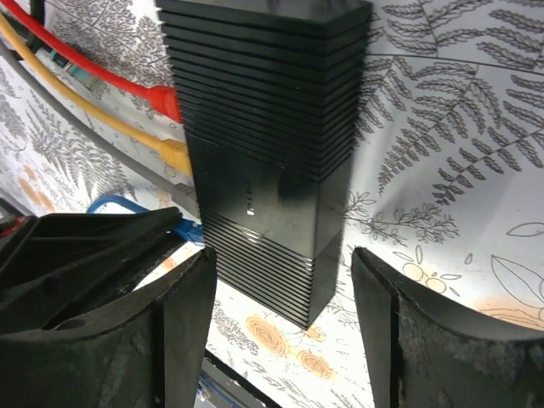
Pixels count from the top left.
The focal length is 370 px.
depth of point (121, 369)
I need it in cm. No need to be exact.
Approximately 7 centimetres.

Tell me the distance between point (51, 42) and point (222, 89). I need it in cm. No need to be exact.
Approximately 14 centimetres.

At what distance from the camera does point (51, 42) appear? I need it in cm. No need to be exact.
Approximately 21 centimetres.

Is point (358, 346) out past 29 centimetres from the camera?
No.

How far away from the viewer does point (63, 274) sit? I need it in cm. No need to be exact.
Approximately 18 centimetres.

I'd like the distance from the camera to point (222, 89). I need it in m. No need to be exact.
Approximately 0.13 metres.

